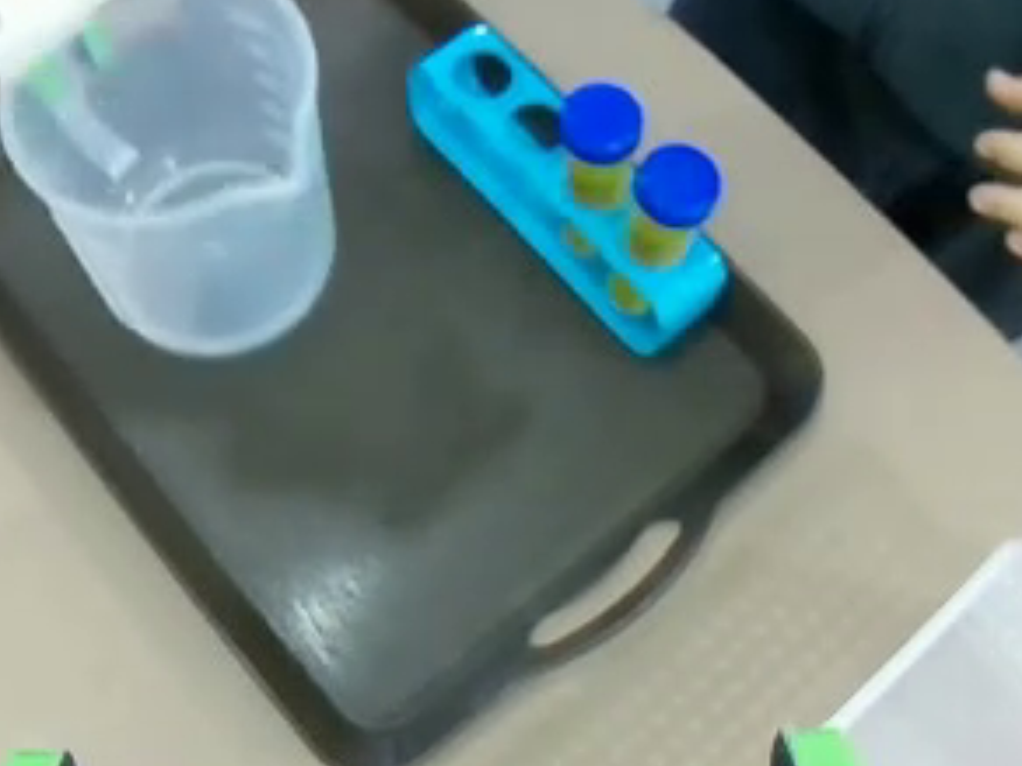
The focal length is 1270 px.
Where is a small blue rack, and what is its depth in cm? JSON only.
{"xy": [481, 96], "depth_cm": 59.8}
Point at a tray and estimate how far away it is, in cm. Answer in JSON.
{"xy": [386, 491], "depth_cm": 57.4}
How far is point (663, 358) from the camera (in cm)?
58.8
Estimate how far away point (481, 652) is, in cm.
55.0
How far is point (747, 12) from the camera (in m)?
0.740
